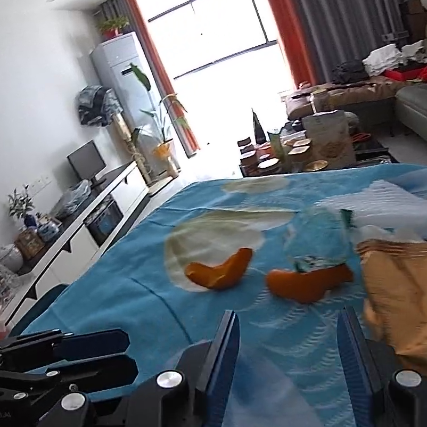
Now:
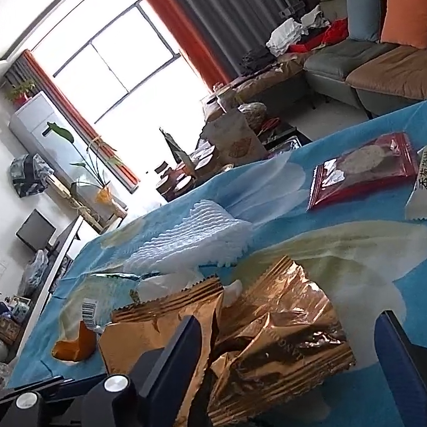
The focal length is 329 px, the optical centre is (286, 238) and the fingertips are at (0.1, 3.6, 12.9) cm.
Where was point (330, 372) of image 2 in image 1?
out of view
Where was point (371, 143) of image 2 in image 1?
out of view
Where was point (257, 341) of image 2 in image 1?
out of view
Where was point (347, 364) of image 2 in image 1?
out of view
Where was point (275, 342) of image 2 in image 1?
out of view
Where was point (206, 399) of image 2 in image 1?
out of view
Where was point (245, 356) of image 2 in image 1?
out of view
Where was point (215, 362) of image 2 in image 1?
out of view
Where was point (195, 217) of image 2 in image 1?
[381, 191]
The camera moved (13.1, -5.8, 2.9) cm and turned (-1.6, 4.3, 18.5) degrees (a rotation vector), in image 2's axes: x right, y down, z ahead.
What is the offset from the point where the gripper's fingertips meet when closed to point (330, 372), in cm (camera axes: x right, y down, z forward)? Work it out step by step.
Match in image 1: out of view, so can't triangulate
Estimated depth ~ 12.0 cm
Right of the camera ~ 1.7 cm
Down from the camera ~ 5.2 cm
From the fingertips = (right, down, depth) - fingertips = (1.7, 5.2, 12.0) - (0.1, 3.6, 12.9) = (1.6, 1.6, -0.9) cm
Between the fingers? maybe
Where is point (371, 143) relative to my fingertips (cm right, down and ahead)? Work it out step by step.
Match in image 1: out of view, so can't triangulate
Estimated depth ~ 24.4 cm
Right of the camera ~ 6.7 cm
Down from the camera ~ -7.5 cm
From the fingertips = (right, down, depth) - fingertips = (6.7, -7.5, 24.4) - (0.1, 3.6, 12.9) = (6.6, -11.1, 11.5) cm
Between the fingers? no
